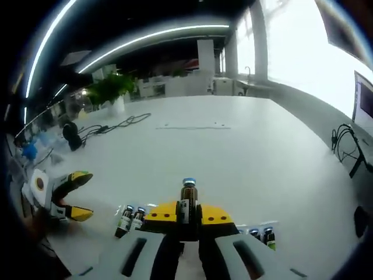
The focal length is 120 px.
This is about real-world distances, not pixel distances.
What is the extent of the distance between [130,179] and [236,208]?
24.2 centimetres

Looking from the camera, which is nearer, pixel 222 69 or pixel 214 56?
pixel 214 56

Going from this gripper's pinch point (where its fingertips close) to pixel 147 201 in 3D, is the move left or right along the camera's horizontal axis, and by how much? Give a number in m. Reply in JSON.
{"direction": "left", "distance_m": 0.100}

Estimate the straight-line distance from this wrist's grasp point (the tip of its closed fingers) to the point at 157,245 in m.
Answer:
0.089

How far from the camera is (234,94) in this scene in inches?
92.42

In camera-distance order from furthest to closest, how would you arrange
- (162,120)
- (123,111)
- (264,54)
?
1. (264,54)
2. (123,111)
3. (162,120)

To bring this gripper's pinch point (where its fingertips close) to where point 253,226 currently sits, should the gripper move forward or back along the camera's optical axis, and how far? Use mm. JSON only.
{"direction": "forward", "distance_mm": 23}

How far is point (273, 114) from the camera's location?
21.96 inches

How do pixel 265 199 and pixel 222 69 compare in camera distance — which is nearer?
pixel 265 199

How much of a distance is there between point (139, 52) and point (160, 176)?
5.044m

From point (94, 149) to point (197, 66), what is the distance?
15.003ft

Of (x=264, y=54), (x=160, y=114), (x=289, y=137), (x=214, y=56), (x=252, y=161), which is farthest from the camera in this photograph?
(x=214, y=56)

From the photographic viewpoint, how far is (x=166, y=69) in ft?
12.654

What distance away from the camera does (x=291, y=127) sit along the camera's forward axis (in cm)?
43.1

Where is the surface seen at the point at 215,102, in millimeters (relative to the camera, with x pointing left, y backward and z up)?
(-151, -770, 270)

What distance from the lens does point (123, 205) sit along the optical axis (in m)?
0.200

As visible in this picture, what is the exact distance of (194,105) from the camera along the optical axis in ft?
2.362

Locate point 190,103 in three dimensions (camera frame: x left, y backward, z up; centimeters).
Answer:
(1.3, -77.3, 26.0)

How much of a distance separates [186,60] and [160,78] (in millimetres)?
1242

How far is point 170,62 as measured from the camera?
12.378 feet

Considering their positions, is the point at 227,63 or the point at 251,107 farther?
the point at 227,63

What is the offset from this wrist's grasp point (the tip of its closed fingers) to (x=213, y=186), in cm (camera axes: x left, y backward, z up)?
(-3.0, -11.0, -3.2)

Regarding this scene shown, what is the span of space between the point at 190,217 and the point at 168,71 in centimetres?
475.4

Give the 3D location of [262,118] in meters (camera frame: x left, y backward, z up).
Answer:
(-0.334, -0.517, 0.119)

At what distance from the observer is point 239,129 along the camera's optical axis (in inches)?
17.10

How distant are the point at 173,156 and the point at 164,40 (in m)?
4.676

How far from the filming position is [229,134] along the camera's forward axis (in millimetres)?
406
